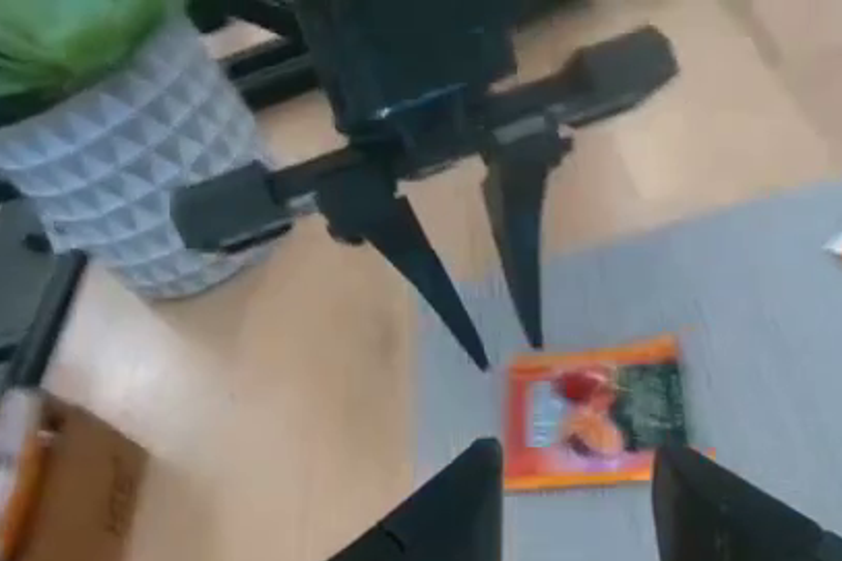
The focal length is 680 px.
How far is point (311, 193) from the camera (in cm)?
22.2
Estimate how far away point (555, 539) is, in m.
0.256
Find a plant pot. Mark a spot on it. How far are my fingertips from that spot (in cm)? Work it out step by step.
Where the fingertips would meet: pixel (582, 488), depth ≈ 10.9 cm
Plant pot: pixel (156, 131), depth ≈ 34.5 cm
Ahead = object depth − fingertip depth = 34.5 − 10.9 = 23.6 cm
Right of the fingertips ≈ -19.7 cm
Down from the fingertips ≈ -14.4 cm
Straight-line distance = √(ahead² + right² + down²) = √(23.6² + (-19.7)² + (-14.4)²) = 33.9 cm
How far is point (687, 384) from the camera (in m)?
0.279
